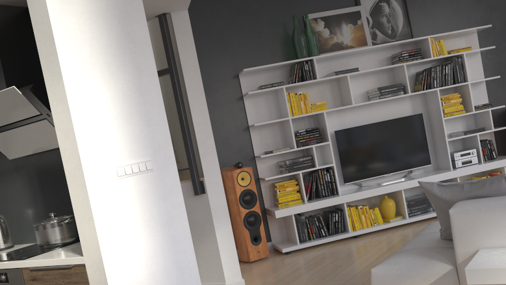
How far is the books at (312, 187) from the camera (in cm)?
652.9
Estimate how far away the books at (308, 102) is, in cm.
649.3
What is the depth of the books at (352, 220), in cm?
650.3
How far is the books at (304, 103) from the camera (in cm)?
648.4
